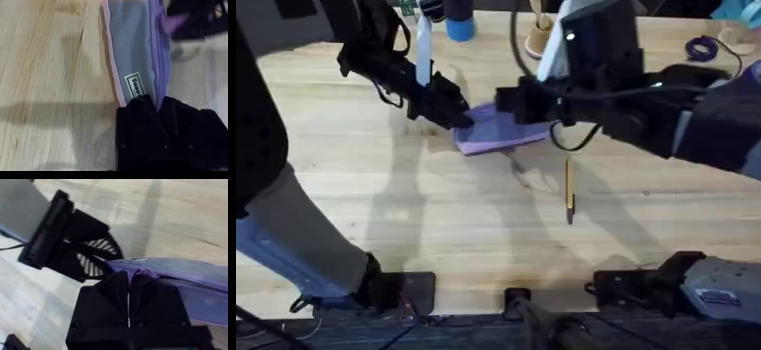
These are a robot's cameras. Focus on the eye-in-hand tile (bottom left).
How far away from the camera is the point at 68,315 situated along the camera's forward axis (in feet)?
1.303

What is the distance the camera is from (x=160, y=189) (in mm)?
325

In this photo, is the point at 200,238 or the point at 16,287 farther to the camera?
the point at 16,287

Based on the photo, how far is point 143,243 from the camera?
0.328m

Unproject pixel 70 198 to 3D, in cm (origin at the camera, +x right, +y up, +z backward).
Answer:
(-10.9, 16.6, -44.4)

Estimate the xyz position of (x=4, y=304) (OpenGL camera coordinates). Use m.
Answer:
(-0.309, -0.113, -0.520)

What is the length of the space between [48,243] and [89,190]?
0.842 ft

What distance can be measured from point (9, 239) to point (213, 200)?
55.4cm

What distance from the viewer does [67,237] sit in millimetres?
226

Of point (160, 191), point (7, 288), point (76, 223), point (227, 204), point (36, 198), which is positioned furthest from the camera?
point (7, 288)

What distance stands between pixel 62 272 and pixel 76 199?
0.274m

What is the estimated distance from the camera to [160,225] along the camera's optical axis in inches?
12.43

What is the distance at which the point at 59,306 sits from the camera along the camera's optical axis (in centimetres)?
41.4

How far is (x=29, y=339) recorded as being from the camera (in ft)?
1.468

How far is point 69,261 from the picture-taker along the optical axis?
0.735ft

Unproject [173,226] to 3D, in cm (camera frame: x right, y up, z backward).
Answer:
(10.7, 6.9, -30.3)

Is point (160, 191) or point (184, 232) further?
point (160, 191)

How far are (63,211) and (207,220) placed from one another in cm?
22.5

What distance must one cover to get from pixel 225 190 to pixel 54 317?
0.428 m

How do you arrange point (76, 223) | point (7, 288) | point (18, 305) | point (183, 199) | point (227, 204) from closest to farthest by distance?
point (76, 223) → point (227, 204) → point (183, 199) → point (18, 305) → point (7, 288)

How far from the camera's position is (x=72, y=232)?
0.228 meters

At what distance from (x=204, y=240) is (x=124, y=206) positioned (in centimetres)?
17.5

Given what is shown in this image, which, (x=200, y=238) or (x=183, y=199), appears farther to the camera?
(x=183, y=199)
